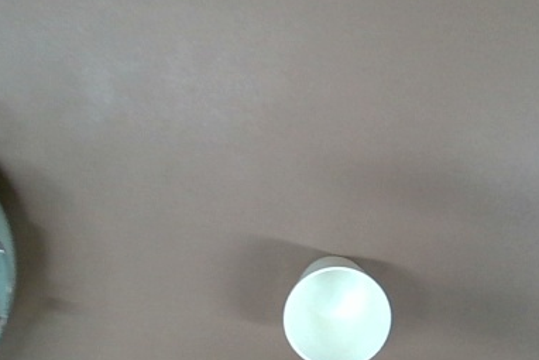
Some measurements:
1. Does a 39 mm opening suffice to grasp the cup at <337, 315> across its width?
No
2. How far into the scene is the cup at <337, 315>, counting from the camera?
Looks like 41.1 cm.
